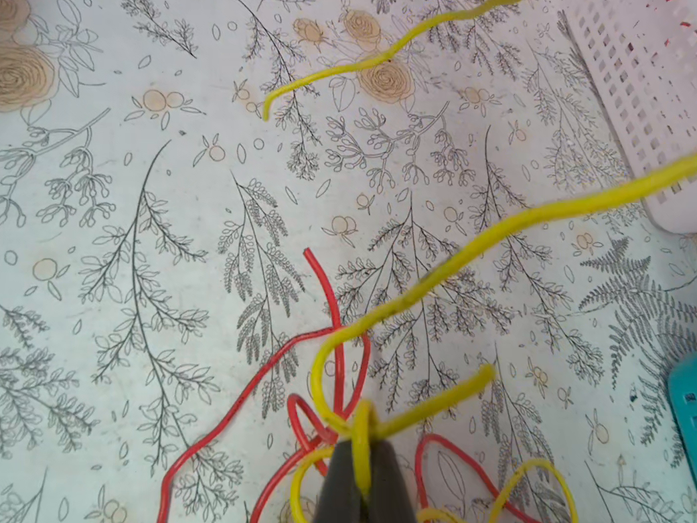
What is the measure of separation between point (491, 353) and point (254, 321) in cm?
12.4

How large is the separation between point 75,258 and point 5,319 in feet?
0.105

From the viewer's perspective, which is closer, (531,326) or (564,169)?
(531,326)

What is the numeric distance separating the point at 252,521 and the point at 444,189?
0.184m

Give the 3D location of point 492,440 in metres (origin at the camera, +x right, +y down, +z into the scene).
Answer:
(0.071, 0.080, 0.226)

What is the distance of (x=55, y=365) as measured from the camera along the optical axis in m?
0.187

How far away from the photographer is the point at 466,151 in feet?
0.927

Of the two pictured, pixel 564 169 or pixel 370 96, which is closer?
pixel 370 96

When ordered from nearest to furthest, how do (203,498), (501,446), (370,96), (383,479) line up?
(383,479) < (203,498) < (501,446) < (370,96)

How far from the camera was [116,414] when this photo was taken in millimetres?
187

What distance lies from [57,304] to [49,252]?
0.073ft

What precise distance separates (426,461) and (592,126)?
0.259 m

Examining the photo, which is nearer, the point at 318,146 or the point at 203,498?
the point at 203,498

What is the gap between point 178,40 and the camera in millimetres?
250

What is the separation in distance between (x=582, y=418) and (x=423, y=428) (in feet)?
0.302

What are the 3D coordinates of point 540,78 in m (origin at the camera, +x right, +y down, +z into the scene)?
(0.147, -0.131, 0.327)

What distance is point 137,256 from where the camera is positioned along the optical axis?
0.208 m

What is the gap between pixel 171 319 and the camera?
0.203 meters

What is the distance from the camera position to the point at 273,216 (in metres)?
0.232

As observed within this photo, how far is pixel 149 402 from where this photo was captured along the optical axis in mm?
192

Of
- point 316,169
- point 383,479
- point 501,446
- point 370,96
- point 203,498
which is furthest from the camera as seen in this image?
point 370,96

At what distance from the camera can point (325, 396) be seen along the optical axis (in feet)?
0.691

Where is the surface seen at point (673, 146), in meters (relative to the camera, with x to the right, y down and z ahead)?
(0.205, -0.068, 0.269)
